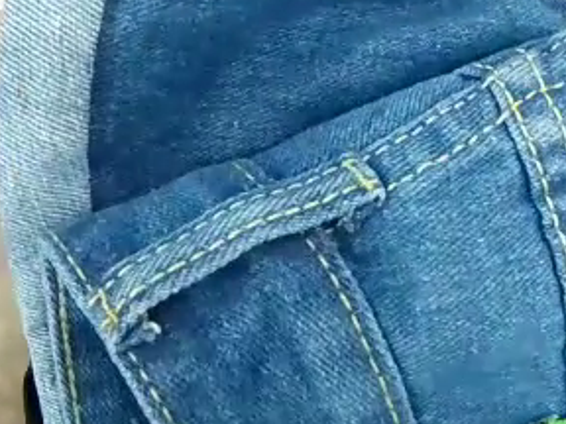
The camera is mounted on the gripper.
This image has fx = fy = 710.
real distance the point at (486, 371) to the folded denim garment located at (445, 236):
2.8 cm
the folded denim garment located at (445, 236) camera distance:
12.8 cm
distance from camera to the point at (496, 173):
12.9 cm
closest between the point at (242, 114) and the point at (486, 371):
the point at (486, 371)
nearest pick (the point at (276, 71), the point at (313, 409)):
the point at (313, 409)
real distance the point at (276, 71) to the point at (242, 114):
1.2 cm
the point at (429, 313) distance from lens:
12.7 cm
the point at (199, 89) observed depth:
14.7 cm
